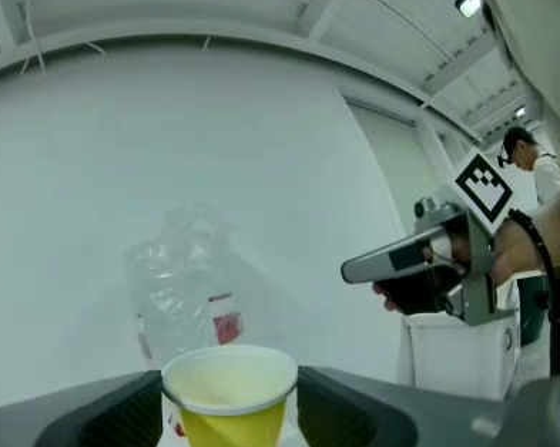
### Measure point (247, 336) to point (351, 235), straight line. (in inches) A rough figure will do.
27

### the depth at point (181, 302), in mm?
341

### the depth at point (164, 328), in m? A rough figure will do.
0.31

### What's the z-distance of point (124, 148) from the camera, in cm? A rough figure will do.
73

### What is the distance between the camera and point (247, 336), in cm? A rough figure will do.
68

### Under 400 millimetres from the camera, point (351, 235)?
No

